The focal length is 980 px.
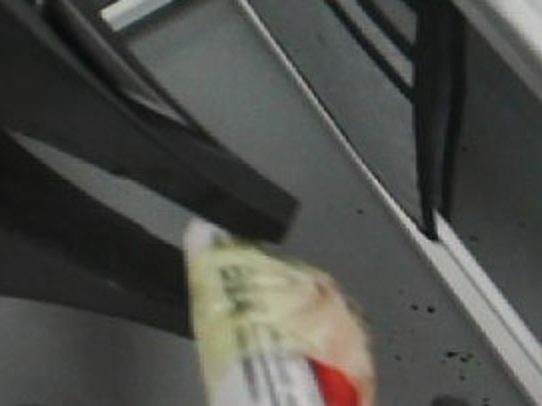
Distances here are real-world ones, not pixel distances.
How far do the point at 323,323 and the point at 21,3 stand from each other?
7.5cm

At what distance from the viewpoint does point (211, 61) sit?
4.383 feet

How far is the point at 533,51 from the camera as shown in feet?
0.885

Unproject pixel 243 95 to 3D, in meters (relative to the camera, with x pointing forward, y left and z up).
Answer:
(1.304, 0.037, 0.144)

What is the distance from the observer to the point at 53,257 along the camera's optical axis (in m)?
0.173

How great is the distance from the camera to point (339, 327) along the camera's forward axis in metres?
0.140

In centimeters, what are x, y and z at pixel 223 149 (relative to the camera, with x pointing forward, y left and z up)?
(17.2, 0.8, 0.9)

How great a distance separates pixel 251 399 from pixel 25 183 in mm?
82

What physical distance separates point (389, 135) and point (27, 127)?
18.93 inches

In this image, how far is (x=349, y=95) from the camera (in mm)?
671

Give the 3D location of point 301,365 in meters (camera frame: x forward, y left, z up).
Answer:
(0.125, -0.004, -0.021)

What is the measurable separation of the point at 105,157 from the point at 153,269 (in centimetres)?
2.7

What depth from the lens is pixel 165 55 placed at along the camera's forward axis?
1351 millimetres

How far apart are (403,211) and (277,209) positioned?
21.83 inches

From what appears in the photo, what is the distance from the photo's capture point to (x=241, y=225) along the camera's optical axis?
6.39 inches

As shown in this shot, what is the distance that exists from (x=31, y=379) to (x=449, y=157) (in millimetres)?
772

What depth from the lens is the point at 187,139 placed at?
166 millimetres

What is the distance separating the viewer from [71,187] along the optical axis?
0.187 metres
